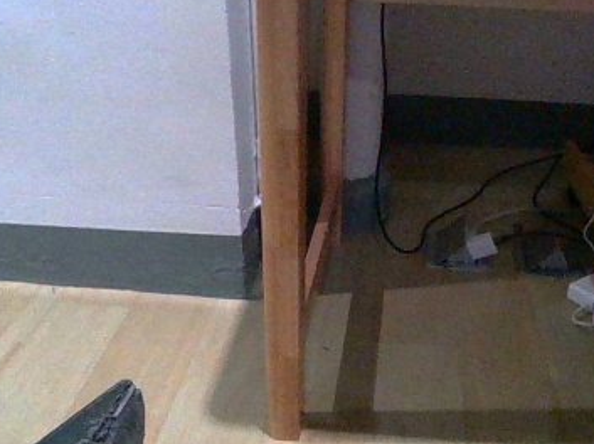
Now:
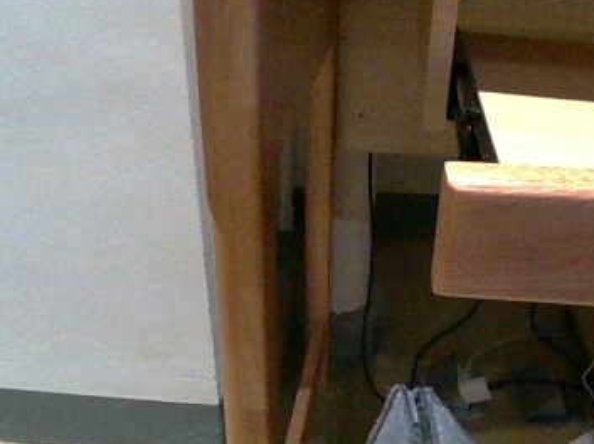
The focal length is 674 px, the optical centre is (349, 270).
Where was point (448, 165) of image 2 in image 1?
moved
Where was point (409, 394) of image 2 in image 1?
on the gripper
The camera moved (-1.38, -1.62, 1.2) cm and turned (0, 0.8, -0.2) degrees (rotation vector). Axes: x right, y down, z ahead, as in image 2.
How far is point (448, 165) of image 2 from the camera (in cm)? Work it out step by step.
Match in image 1: it moved, so can't triangulate
Estimated depth: about 24.2 cm
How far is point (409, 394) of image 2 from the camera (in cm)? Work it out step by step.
Match in image 1: it moves with the camera, so can't triangulate
Estimated depth: about 9.6 cm
